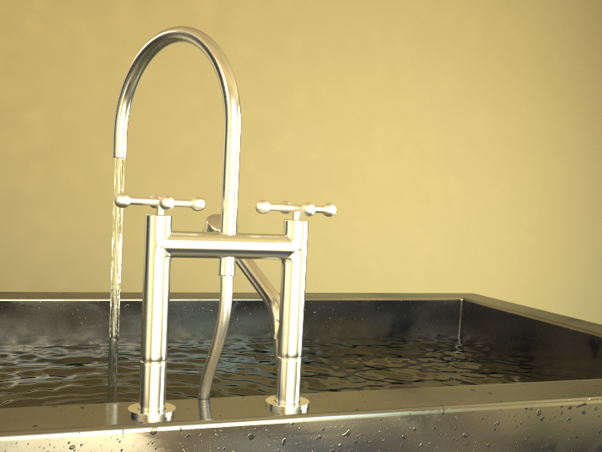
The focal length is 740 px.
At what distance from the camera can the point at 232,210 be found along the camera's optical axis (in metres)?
0.85

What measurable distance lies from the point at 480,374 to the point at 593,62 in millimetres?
4091

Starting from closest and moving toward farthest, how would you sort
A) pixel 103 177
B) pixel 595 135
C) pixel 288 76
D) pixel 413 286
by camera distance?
pixel 103 177 < pixel 288 76 < pixel 413 286 < pixel 595 135

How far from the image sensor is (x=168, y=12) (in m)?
4.10

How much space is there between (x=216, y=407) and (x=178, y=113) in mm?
3428

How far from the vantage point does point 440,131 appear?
15.4 feet

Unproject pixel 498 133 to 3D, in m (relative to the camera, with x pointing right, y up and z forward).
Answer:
(1.29, 0.60, 4.85)

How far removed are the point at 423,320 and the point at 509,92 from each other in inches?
127

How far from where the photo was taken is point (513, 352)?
182 cm

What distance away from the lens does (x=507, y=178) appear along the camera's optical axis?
489 centimetres

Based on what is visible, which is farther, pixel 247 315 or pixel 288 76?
pixel 288 76

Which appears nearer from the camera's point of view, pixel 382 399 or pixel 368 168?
pixel 382 399

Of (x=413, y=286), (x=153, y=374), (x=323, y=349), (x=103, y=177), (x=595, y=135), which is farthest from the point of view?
(x=595, y=135)

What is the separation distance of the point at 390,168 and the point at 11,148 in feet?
7.16

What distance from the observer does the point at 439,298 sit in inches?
79.7

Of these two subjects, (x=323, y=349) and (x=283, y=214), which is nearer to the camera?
(x=323, y=349)

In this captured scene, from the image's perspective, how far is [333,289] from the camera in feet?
14.8

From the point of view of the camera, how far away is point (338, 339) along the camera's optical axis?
6.32 feet

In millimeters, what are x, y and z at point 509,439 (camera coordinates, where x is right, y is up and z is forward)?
(274, -280, 955)

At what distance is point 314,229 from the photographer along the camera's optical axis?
4448 mm

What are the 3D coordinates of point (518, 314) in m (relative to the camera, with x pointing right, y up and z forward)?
(0.54, -0.22, 1.81)

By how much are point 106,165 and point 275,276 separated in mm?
1152

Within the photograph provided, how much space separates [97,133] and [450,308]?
8.46 feet
